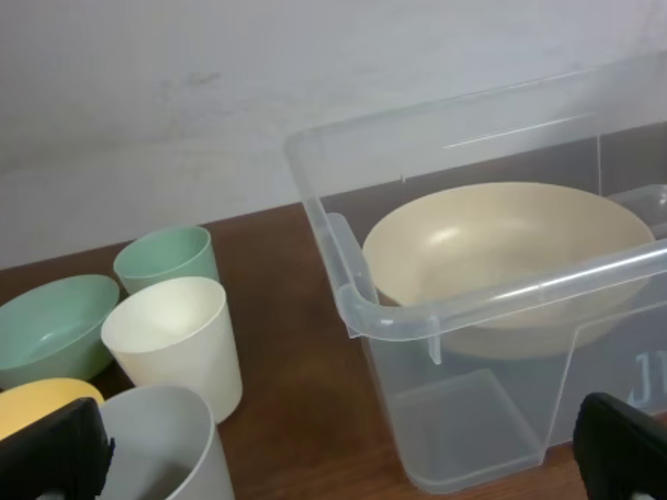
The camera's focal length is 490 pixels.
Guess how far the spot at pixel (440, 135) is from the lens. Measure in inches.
Approximately 16.7 in.
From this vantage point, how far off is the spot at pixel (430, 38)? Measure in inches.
I'd say 22.5 in.
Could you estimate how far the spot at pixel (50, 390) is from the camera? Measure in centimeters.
Its depth is about 31.9 cm.
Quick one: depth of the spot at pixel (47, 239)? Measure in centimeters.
It's 60.8 cm away.
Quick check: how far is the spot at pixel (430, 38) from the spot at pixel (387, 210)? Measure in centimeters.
I get 25.6 cm.
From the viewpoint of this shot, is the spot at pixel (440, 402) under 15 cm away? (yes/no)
No.
